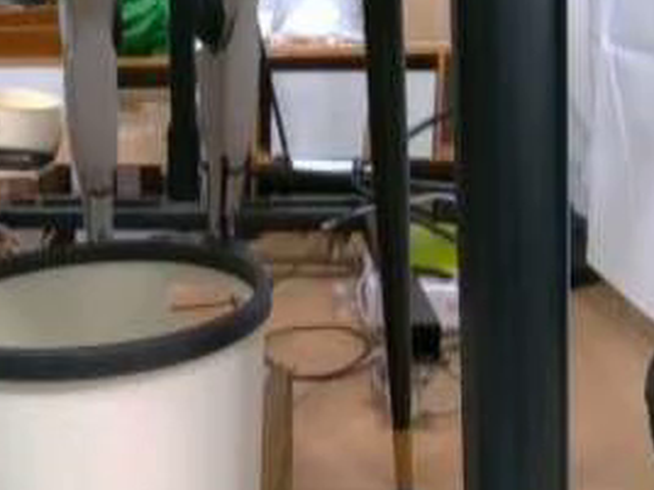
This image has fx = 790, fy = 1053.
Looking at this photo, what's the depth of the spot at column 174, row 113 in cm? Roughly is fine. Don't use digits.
One hundred ninety-five centimetres.

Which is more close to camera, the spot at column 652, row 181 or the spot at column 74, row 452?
The spot at column 74, row 452.

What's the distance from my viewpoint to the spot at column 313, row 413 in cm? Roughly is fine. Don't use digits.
One hundred forty-one centimetres.

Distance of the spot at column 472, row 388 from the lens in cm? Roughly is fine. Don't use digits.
Thirty-six centimetres.

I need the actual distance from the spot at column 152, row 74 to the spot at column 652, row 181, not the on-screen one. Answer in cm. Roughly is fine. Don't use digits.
One hundred thirty-eight centimetres.

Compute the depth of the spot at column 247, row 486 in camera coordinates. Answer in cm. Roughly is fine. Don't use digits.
Forty-five centimetres.

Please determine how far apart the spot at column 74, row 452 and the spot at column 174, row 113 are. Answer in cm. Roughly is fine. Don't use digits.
One hundred sixty-three centimetres.

